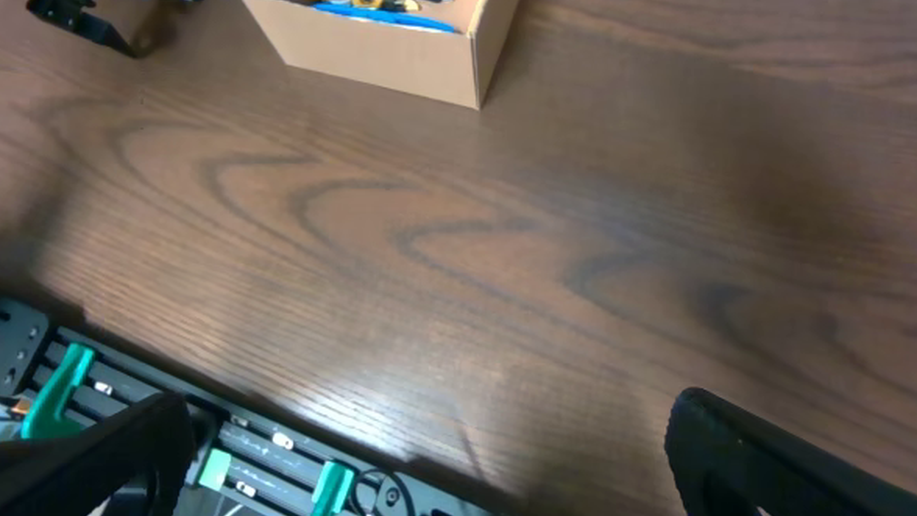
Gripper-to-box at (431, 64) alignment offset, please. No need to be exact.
0 cm to the right; 3 cm up
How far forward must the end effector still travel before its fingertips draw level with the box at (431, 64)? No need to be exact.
34 cm
